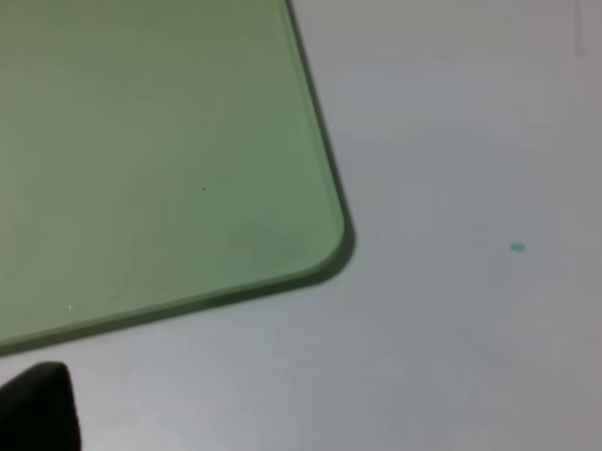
[request] hey which is further back, point (12, 214) or point (138, 46)
[reply] point (138, 46)
[request] Which is the closer of the two, point (2, 180) or point (266, 401)?
[reply] point (266, 401)
[request] In this image, which is closer: point (458, 323) or point (515, 91)?
[reply] point (458, 323)
[request] Guess how far point (127, 289) is from the lens. Use cm. No need to be exact.
[reply] 42
[request] I want to know how far point (266, 401) is from point (2, 180). Use cm. No need to be exact.
[reply] 25
[request] What's the distance between point (138, 46) and point (12, 214), in cm? No need to be exact.
[reply] 17
